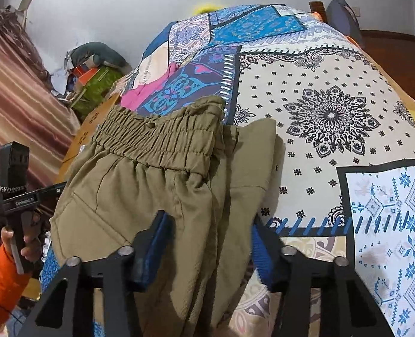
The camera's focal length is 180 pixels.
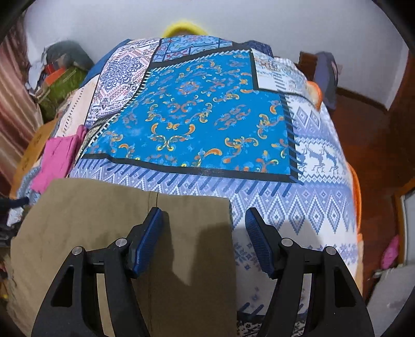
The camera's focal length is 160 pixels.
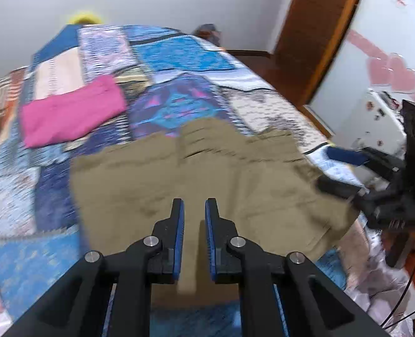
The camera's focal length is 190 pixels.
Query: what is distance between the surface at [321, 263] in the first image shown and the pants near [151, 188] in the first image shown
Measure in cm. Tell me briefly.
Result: Close to 12.1 cm.
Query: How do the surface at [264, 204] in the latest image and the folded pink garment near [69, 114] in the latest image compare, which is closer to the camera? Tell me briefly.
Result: The surface at [264, 204] in the latest image, it seems.
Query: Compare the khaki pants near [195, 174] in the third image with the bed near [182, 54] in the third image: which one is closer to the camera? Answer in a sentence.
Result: The khaki pants are closer.
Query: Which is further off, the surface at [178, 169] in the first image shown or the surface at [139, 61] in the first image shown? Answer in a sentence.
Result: The surface at [139, 61] in the first image shown is further away.
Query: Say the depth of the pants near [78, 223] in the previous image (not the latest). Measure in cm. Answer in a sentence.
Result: The depth is 9.8 cm.
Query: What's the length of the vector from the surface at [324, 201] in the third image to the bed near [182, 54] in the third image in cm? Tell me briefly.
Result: Best guess: 53.9 cm.
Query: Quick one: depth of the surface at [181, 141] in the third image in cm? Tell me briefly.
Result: Looks like 22.2 cm.
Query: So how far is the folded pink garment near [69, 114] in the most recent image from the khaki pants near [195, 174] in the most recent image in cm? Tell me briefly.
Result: About 36.0 cm apart.
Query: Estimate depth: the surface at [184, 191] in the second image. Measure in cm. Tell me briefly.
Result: Estimated at 13.4 cm.
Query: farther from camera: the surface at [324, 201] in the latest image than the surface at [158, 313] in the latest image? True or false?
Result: true
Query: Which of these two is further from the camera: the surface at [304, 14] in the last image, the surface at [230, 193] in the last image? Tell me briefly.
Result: Probably the surface at [304, 14] in the last image.
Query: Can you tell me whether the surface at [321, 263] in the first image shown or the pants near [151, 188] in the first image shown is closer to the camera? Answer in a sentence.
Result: The surface at [321, 263] in the first image shown is closer to the camera.
